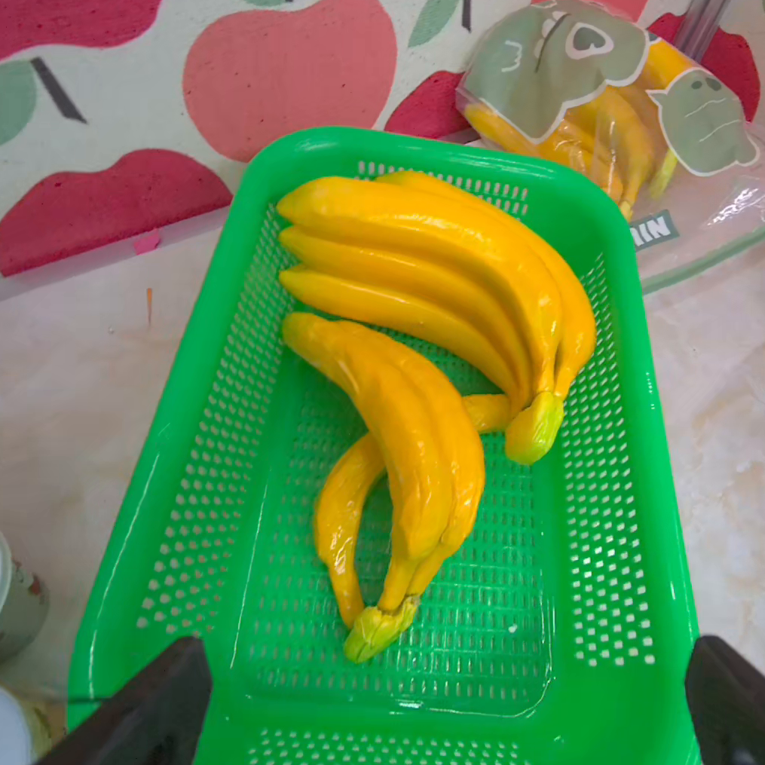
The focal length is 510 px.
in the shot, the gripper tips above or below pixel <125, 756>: above
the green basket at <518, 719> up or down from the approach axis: down
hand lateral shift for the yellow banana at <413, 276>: 3 centimetres left
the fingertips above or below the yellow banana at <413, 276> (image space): below
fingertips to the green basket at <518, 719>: 23 centimetres
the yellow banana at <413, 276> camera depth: 34 centimetres
